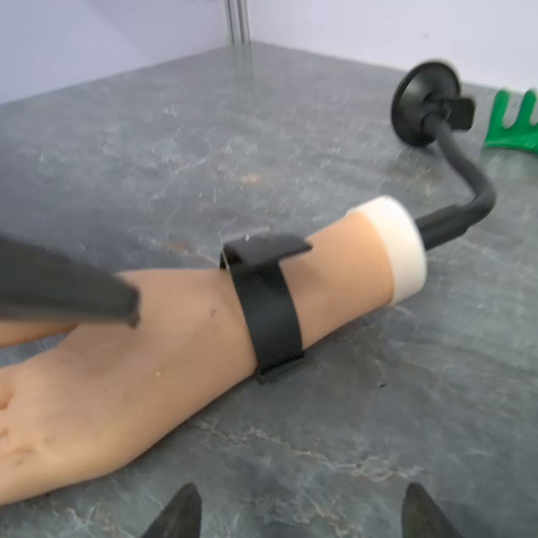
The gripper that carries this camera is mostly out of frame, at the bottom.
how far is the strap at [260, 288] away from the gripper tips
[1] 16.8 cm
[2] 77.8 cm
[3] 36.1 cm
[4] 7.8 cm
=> [4]
